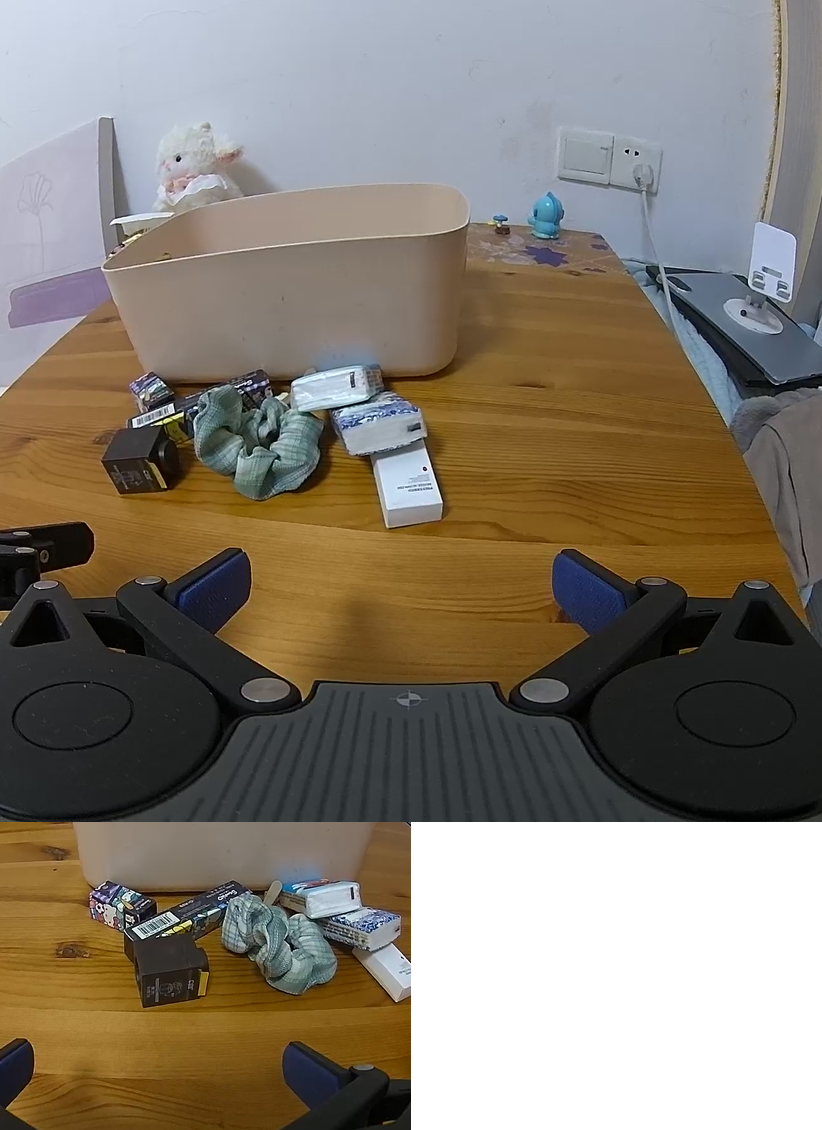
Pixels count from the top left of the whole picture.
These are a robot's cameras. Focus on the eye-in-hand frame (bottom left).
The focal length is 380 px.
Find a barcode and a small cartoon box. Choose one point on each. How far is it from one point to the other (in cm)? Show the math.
Barcode: pixel (154, 926), depth: about 26.9 cm
Small cartoon box: pixel (119, 905), depth: about 28.8 cm
Offset in the image plane: about 3.2 cm
Depth offset = 28.8 - 26.9 = 1.9 cm
Total distance = sqrt(offset in the image plane^2 + depth offset^2) = sqrt(3.2^2 + 1.9^2) = 3.7 cm
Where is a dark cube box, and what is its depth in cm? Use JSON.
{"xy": [169, 971], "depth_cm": 22.8}
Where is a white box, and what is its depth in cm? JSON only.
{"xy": [394, 971], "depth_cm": 24.9}
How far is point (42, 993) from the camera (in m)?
0.253
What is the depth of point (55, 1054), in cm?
21.8
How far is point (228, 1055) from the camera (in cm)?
21.9
